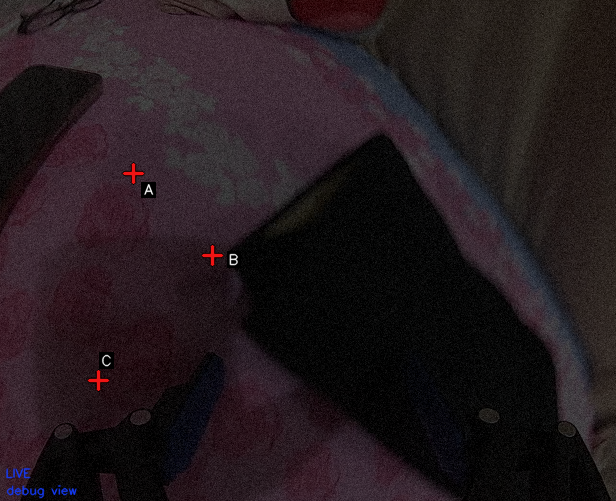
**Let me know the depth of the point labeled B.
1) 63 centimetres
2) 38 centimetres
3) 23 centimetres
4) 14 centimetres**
4) 14 centimetres

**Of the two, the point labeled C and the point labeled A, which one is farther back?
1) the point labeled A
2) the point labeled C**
1) the point labeled A

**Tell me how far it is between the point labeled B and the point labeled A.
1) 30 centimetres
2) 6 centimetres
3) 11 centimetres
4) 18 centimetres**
2) 6 centimetres

